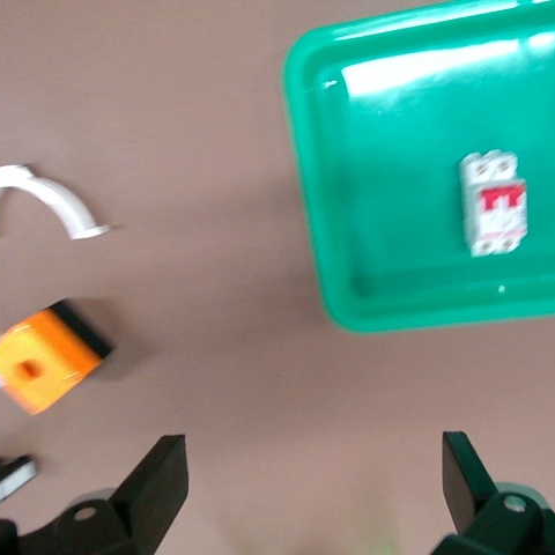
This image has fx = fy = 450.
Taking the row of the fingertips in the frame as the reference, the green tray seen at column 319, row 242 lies above it.
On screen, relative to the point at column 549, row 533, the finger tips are higher.
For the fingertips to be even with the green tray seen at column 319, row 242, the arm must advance 25.2 centimeters.
